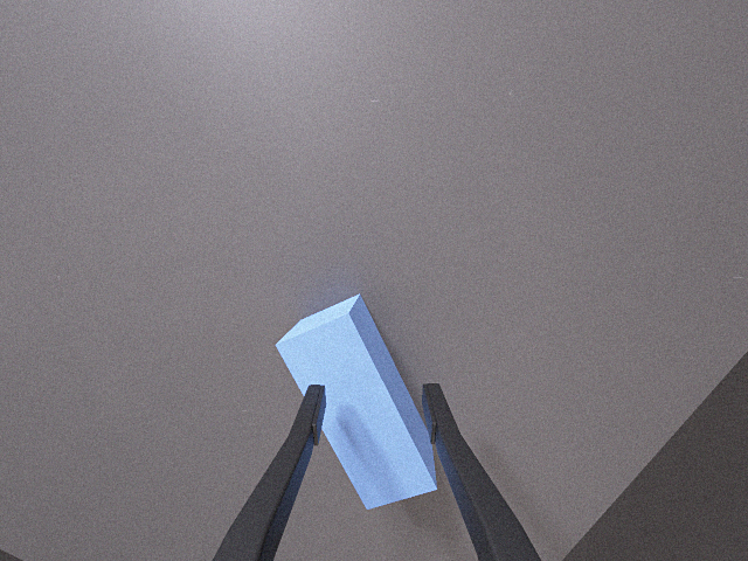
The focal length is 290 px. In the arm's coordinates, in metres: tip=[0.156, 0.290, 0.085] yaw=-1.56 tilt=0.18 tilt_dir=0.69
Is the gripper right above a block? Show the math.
Block: at (362, 402)
Spot straight below the gripper: (375, 383)
Error right in the image ≈ -0.007 m
Error up in the image ≈ -0.011 m
Image right, in the arm's axes = (cos(yaw), sin(yaw)) = (cos(-1.56), sin(-1.56)) = (0.011, -1.000)
Image up, in the arm's axes = (-sin(yaw), cos(yaw)) = (1.000, 0.011)
Move = error right * image right + error up * image up = -0.007 * (0.011, -1.000) + (-0.011) * (1.000, 0.011) = (-0.011, 0.007) m
Target = tip + move = (0.156, 0.290) + (-0.011, 0.007) = (0.145, 0.297) m
Distance to move = sqrt((-0.011)^2 + 0.007^2) = 0.013 m
Lined up (within 0.02 m)? 0.013 < 0.02, so yes
